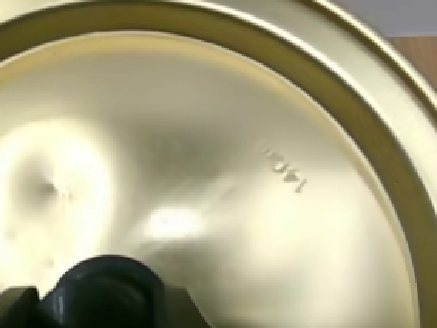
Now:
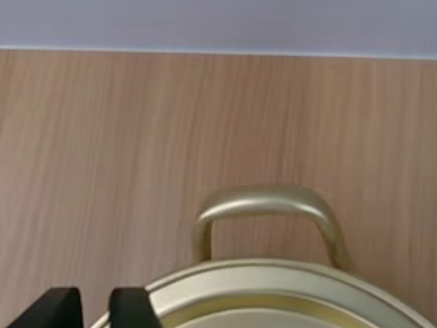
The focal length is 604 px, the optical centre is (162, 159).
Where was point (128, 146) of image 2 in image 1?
hidden
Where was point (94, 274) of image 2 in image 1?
hidden
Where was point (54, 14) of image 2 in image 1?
out of view
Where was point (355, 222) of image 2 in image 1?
hidden
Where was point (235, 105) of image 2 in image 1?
hidden
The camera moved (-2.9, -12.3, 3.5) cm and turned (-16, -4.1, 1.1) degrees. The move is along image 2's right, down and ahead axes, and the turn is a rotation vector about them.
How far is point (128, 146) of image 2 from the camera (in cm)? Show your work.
In image 1: hidden, so can't triangulate
Depth ~ 32.2 cm
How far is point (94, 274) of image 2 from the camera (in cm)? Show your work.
In image 1: hidden, so can't triangulate
Depth ~ 30.9 cm
